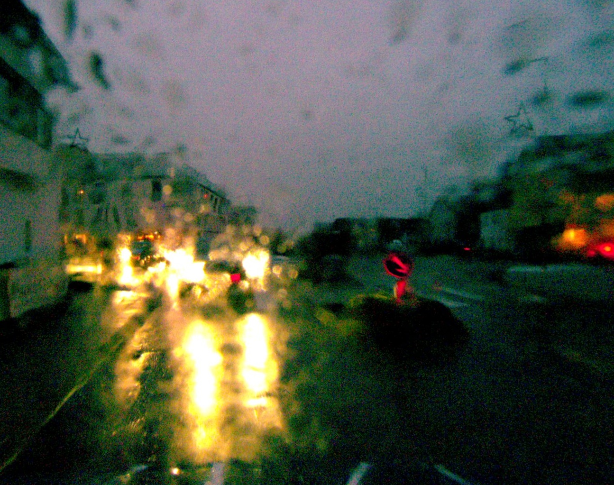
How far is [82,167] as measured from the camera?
52.8 m

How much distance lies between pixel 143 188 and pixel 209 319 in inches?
1774

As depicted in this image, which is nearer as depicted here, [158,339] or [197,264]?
[158,339]

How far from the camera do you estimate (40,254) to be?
41.2 ft

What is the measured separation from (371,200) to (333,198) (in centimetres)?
63

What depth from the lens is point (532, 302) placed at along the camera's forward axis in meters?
11.9

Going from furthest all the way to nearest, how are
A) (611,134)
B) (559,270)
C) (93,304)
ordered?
(611,134), (559,270), (93,304)

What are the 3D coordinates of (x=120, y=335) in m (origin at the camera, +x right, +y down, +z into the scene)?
(-3.41, 1.69, 7.30)

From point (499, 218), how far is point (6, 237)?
62.3m

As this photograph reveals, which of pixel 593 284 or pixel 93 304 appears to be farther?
pixel 593 284

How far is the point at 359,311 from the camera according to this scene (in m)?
7.50

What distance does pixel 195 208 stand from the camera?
5043 centimetres

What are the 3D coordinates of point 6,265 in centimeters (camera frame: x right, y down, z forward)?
(-808, 61, 1024)

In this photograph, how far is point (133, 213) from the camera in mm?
49684

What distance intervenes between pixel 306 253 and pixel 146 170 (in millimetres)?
31487

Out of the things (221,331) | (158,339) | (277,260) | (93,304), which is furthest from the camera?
(277,260)

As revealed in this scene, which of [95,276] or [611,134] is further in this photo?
[611,134]

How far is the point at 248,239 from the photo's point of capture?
1246 inches

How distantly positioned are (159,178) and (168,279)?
1415 inches

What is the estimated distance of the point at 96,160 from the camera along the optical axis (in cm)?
5066

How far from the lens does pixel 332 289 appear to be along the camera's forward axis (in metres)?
14.1

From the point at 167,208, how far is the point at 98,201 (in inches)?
352

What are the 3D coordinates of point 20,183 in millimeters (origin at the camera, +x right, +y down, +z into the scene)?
(-8343, -1727, 11175)
